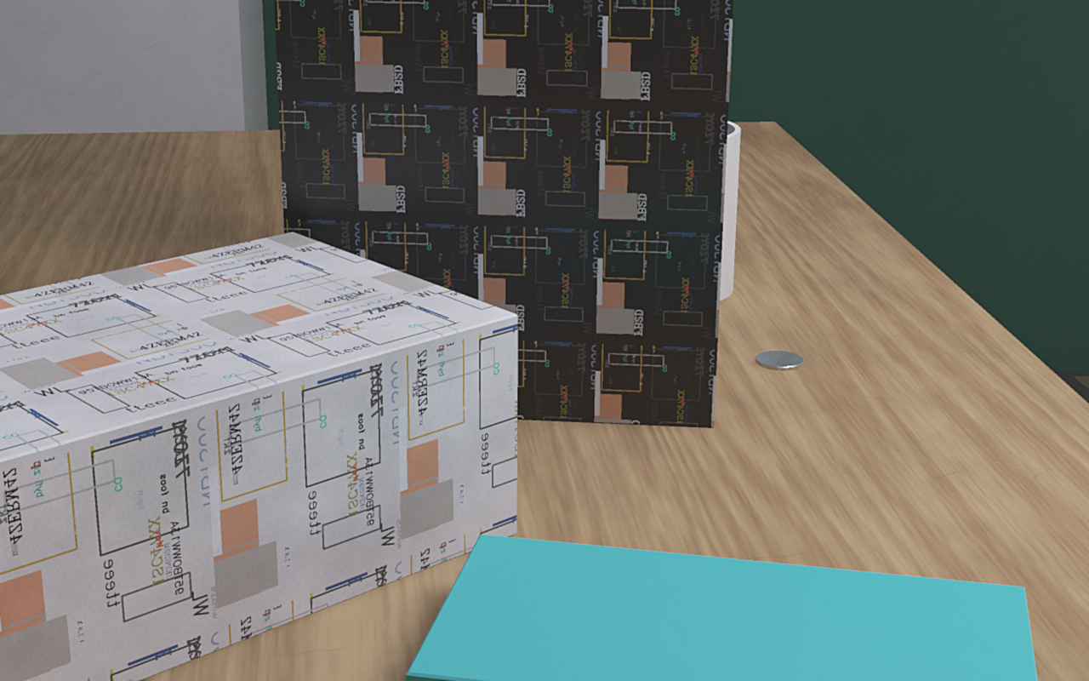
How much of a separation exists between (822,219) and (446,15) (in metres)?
0.455

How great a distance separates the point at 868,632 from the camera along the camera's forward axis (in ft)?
1.859

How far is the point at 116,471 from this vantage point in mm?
551

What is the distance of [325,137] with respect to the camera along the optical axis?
2.500 feet

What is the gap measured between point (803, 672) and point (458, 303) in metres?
0.206

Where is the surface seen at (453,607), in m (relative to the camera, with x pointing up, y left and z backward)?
(-0.090, 0.031, -0.580)

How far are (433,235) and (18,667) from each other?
0.297 metres

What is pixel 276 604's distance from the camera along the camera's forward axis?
610 millimetres

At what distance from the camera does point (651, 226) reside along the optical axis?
0.762 m

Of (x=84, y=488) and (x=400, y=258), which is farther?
(x=400, y=258)

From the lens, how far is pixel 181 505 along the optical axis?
1.875ft

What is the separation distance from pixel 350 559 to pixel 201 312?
111mm

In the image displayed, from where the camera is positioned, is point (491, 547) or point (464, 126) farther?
point (464, 126)

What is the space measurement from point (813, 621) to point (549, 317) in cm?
24.8

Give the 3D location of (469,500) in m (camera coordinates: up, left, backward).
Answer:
(-0.061, 0.029, -0.663)

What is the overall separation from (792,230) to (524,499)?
0.443 metres

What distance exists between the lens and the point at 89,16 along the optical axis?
6.639ft

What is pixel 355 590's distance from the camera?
2.082ft

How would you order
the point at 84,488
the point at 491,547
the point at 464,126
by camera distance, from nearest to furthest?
1. the point at 84,488
2. the point at 491,547
3. the point at 464,126

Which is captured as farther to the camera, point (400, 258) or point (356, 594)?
point (400, 258)

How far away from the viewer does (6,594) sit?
0.535 meters

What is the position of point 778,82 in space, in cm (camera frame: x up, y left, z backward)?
(53.0, -48.2, -354.5)

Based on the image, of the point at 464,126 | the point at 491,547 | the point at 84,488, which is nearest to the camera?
the point at 84,488
